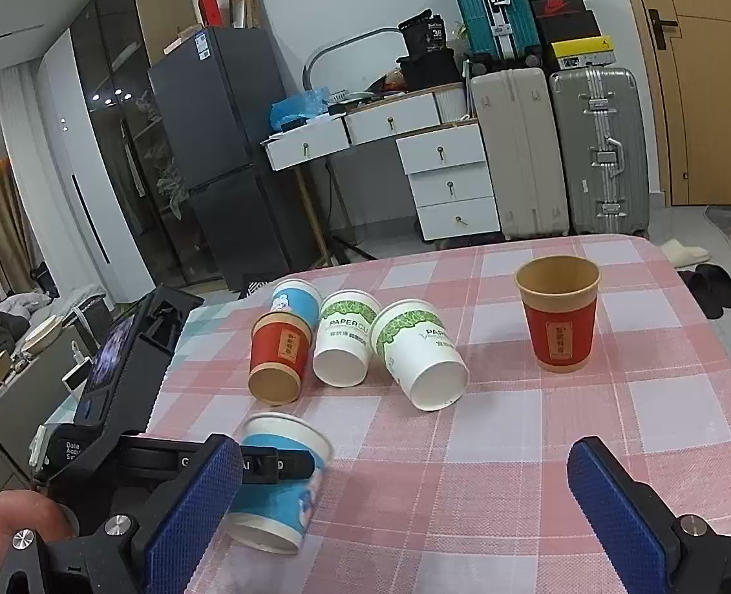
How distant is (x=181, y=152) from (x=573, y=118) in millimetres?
2036

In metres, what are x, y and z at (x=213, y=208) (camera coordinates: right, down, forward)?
(-0.887, -0.522, 2.155)

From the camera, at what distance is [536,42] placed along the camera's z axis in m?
1.315

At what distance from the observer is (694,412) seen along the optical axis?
219mm

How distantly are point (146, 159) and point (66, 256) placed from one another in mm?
1256

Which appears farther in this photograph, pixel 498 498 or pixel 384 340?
pixel 384 340

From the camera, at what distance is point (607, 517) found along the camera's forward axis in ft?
0.241

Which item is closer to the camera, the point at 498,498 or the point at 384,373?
the point at 498,498

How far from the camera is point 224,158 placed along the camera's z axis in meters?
1.969

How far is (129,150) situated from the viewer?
2.288 m

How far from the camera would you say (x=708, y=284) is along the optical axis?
3.385 feet

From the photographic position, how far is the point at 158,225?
2.560 metres

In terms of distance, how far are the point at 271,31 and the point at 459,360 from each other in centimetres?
254.7

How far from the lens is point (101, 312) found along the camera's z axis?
4.997 ft

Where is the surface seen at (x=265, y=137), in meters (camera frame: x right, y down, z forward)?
(-0.562, -0.880, 2.022)

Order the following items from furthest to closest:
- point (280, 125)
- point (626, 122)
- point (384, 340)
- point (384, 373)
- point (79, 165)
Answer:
point (79, 165), point (280, 125), point (626, 122), point (384, 373), point (384, 340)

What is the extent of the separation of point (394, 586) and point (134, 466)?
0.550 ft

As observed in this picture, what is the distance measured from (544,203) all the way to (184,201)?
2151mm

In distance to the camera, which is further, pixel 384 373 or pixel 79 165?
pixel 79 165

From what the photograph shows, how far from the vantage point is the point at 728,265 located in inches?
45.13

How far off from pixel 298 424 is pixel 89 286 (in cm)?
177.4

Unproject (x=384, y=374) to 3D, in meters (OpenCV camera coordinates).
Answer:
(0.020, 0.079, 0.400)

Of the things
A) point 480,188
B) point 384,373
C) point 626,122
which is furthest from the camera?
point 480,188
